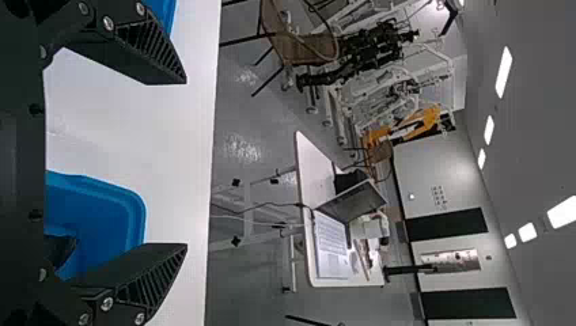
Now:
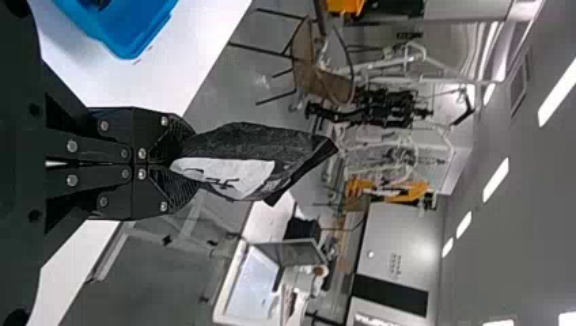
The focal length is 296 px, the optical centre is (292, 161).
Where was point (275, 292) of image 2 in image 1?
[350, 249]
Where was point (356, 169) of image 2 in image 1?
[365, 121]
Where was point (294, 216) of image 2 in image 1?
[336, 174]
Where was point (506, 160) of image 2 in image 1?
[506, 50]
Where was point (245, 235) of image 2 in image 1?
[305, 203]
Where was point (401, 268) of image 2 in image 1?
[445, 197]
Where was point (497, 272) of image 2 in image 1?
[541, 158]
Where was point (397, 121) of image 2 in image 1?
[387, 56]
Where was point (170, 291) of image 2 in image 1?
[253, 292]
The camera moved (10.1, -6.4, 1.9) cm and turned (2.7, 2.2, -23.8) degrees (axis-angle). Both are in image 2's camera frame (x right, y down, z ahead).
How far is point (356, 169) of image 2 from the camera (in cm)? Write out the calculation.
Match in image 1: (365, 121)
Lens distortion: small
Corrected for the turn = (365, 121) rotated by (-2.7, -2.2, 23.8) degrees = (360, 165)
Disparity in x = 360 - 356 = 4 px, too small to triangulate
Depth by eye: about 550.3 cm
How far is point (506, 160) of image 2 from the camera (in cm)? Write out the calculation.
Match in image 1: (506, 50)
Lens distortion: small
Corrected for the turn = (506, 50) rotated by (-2.7, -2.2, 23.8) degrees = (510, 157)
Disparity in x = 510 - 506 = 4 px, too small to triangulate
Depth by eye: about 461.2 cm
